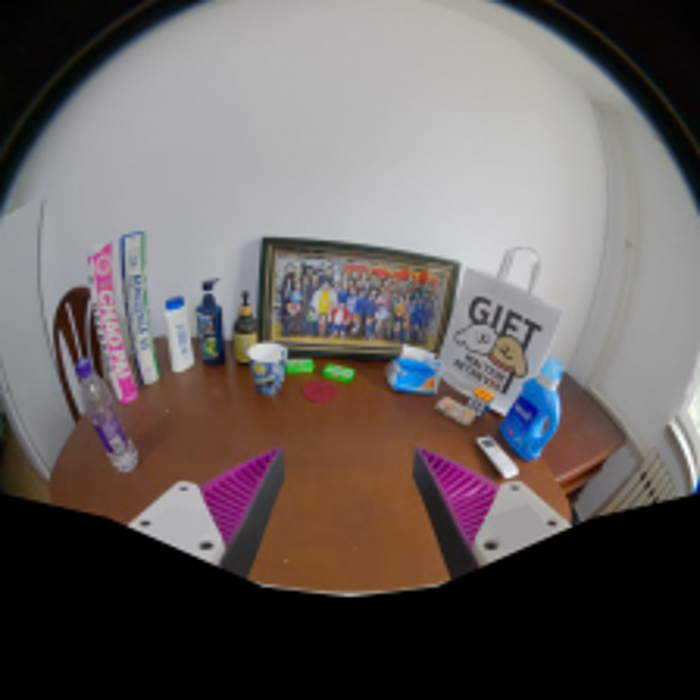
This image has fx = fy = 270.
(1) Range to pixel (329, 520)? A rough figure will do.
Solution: Roughly 377 mm
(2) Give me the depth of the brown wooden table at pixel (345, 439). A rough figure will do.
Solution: Roughly 552 mm
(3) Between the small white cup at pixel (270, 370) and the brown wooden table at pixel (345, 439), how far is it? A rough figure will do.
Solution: Roughly 221 mm
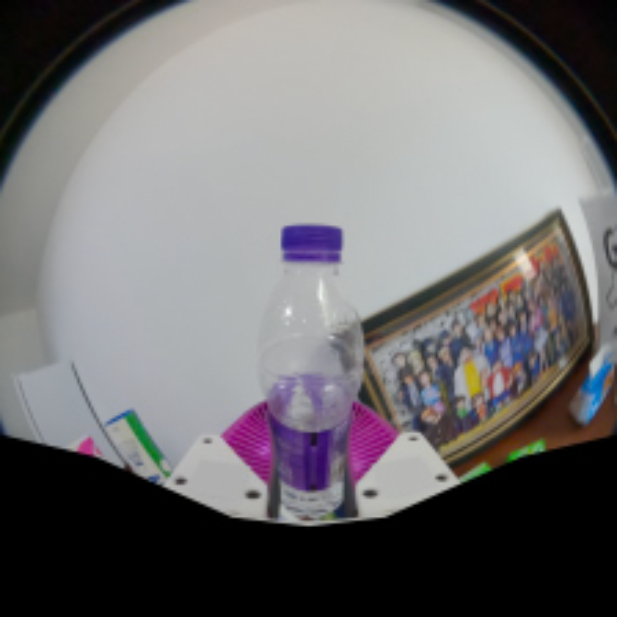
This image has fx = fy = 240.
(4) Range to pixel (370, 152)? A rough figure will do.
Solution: Roughly 390 mm
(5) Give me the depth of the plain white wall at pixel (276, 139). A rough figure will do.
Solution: Roughly 418 mm
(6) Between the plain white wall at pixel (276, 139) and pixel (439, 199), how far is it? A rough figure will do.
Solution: Roughly 355 mm
